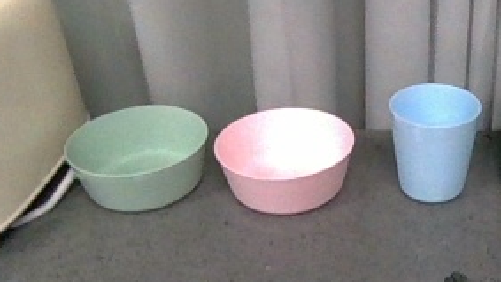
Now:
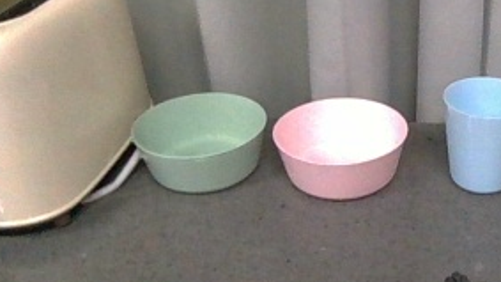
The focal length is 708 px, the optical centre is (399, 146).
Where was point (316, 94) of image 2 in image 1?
[260, 105]
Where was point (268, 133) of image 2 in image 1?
[210, 147]
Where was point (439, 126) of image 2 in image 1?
[388, 134]
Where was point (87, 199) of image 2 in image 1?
[17, 223]
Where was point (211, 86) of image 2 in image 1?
[150, 97]
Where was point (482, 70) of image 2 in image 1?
[430, 76]
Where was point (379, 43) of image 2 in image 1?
[324, 50]
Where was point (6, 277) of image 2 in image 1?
out of view
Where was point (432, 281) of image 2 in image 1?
out of view
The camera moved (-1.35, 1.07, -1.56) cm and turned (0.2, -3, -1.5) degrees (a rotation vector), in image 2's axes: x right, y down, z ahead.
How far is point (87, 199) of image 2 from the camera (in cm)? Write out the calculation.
Same point in image 1: (17, 223)
Lens distortion: small
Without the rotation = (17, 223) rotated by (-0.2, 3, 1.5) degrees = (62, 214)
Disparity in x = 62 - 87 = -25 px
Pixels from centre = 62 - 399 = -337 px
Depth = (focal length * move right - pixels from centre * move ahead) / disparity = (708 * (-1.35) - (-337) * (-1.56)) / (-25) = (-955.8 - 525.72) / (-25) = -1481.52 / (-25) = 59.3 cm
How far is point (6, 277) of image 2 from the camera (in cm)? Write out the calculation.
Same point in image 1: out of view, so can't triangulate
Depth by eye: about 51.3 cm
